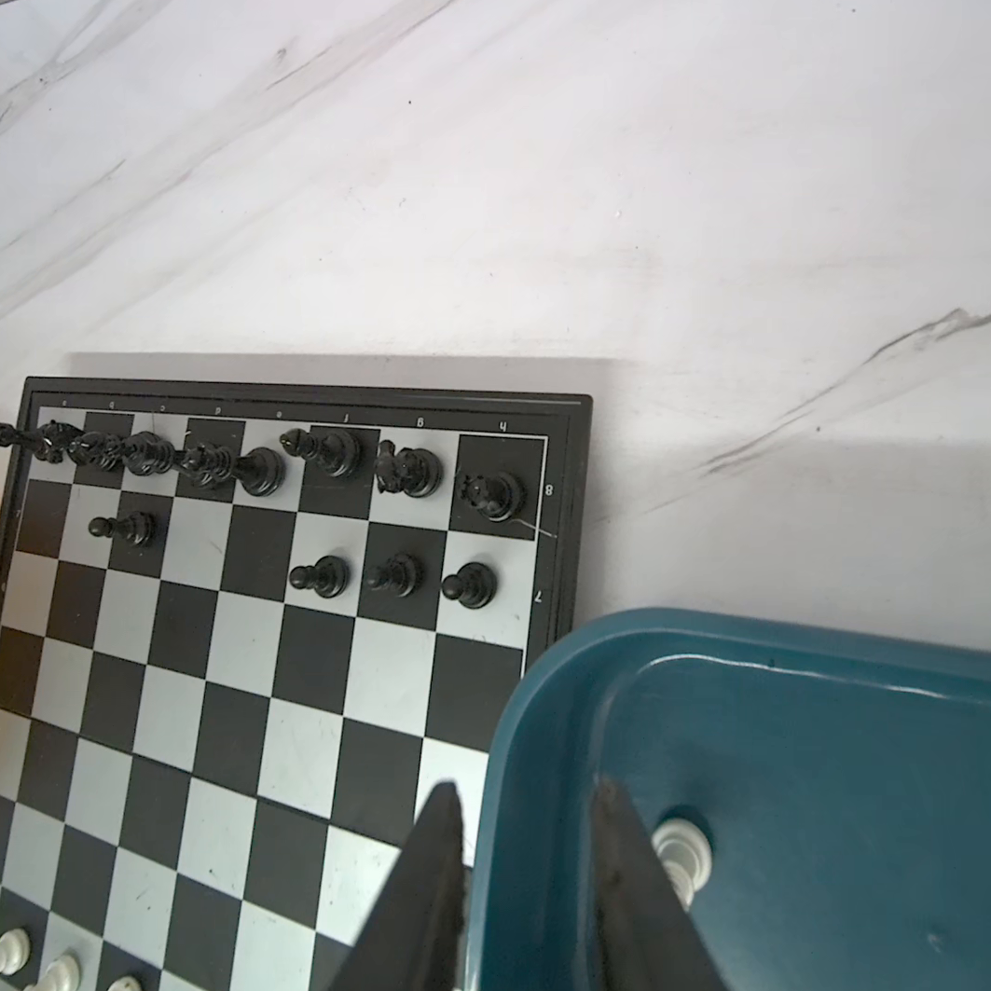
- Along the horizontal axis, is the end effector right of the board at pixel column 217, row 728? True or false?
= true
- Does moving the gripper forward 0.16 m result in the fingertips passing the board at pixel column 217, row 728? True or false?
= true
